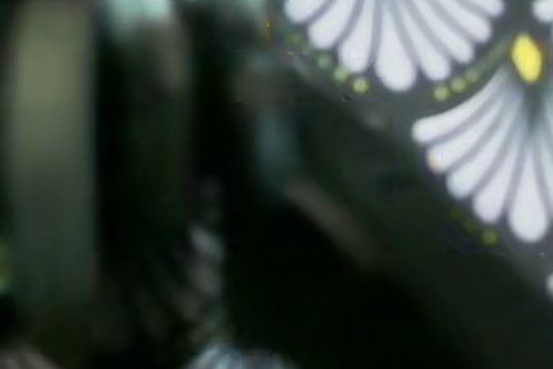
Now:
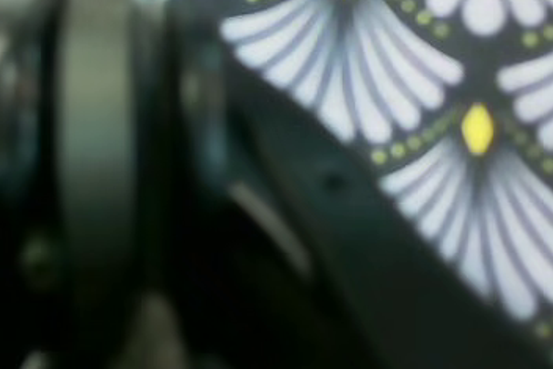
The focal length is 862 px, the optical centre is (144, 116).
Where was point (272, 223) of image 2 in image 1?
on the gripper
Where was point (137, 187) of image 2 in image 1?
moved
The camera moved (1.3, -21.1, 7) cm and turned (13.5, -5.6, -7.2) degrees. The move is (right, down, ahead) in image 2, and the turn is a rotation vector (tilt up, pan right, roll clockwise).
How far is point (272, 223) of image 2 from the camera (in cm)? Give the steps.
Same point in image 1: it moves with the camera, so can't triangulate
Depth by eye ~ 8.1 cm
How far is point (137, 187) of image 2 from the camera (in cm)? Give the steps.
Same point in image 1: it moved, so can't triangulate
Depth by eye ~ 9.8 cm
